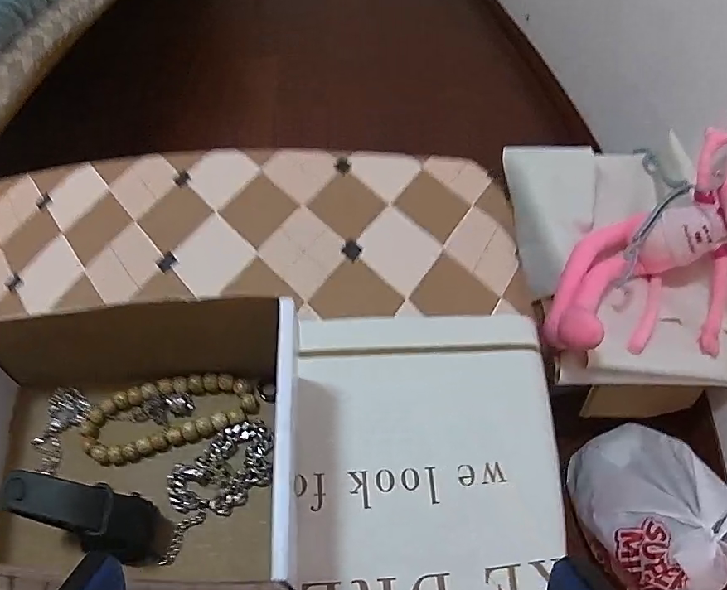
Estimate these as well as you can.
deeper of the surface at x=5, y=89 and the box at x=286, y=446: The surface at x=5, y=89.
the surface at x=266, y=169 depth from viewpoint: 0.373 meters.
the surface at x=9, y=485 depth estimate: 0.171 meters.
